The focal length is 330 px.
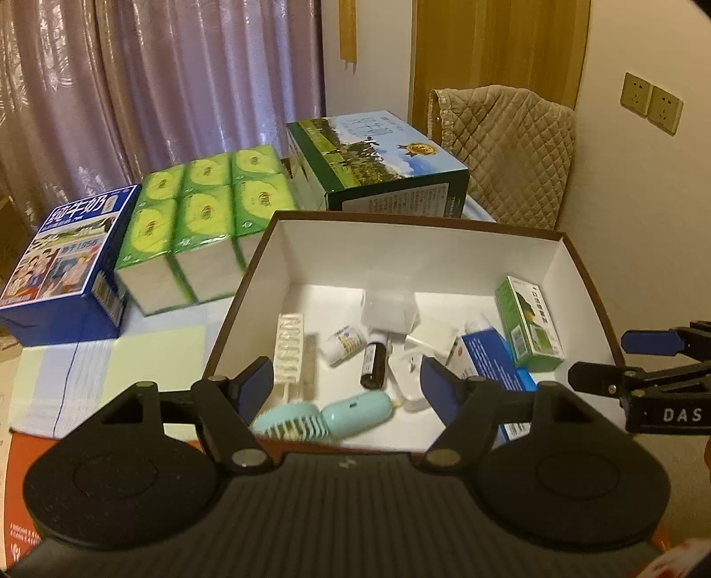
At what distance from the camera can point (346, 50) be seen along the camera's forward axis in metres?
0.772

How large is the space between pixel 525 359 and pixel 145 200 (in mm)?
560

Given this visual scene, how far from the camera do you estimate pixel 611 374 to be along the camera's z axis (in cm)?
14.1

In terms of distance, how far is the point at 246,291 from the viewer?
11.28 inches

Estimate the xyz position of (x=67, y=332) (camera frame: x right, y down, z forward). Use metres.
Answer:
(-0.394, 0.069, 0.339)

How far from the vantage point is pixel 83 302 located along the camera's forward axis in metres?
0.315

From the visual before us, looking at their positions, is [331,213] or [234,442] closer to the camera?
[234,442]

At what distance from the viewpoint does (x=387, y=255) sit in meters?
0.382

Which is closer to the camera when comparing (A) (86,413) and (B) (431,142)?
(A) (86,413)

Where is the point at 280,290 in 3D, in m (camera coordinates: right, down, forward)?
(-0.080, 0.008, 0.388)

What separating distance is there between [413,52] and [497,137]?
0.243m

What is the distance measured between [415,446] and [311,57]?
134.0 centimetres

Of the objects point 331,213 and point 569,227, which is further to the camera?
point 569,227

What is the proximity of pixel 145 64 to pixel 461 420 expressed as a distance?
4.707 ft

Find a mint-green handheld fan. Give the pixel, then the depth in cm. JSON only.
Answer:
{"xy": [325, 414], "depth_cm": 27.6}

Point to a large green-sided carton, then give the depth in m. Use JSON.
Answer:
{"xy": [382, 165], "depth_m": 0.408}

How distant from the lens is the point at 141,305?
15.07 inches

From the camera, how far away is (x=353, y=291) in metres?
0.425

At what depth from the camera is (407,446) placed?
0.942 ft
